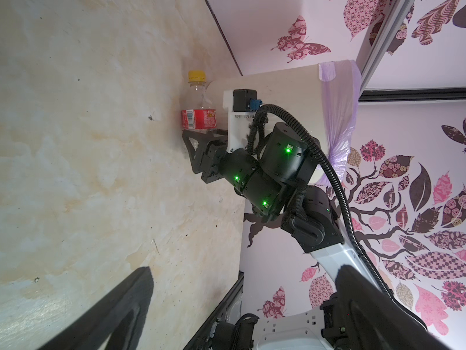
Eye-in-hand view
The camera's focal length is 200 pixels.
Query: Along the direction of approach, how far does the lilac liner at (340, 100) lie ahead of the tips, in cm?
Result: 26.7 cm
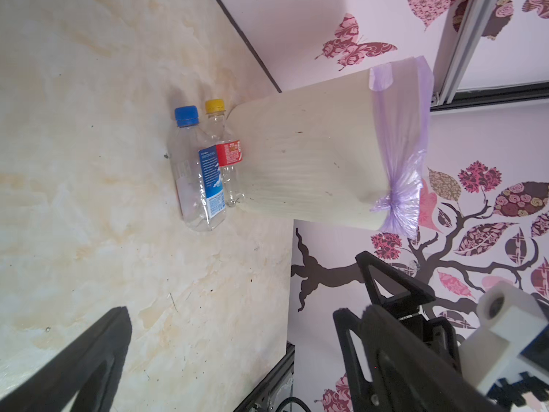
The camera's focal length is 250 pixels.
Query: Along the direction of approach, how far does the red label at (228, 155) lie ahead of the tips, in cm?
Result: 28.9 cm
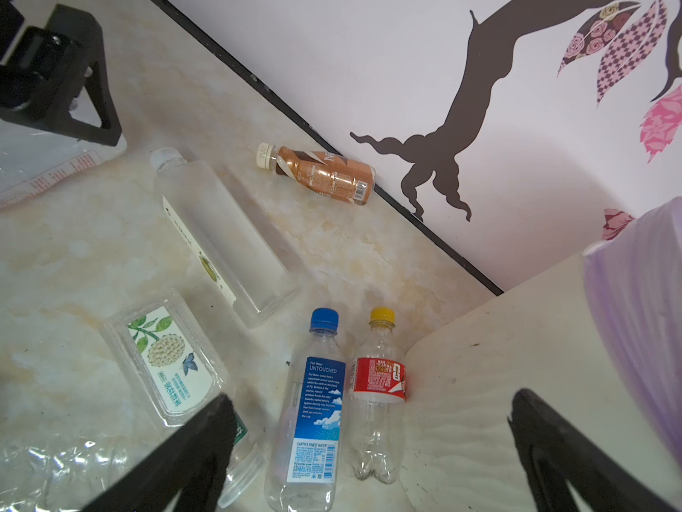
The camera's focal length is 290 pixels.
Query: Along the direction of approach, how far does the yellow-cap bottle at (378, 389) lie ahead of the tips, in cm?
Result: 13.3 cm
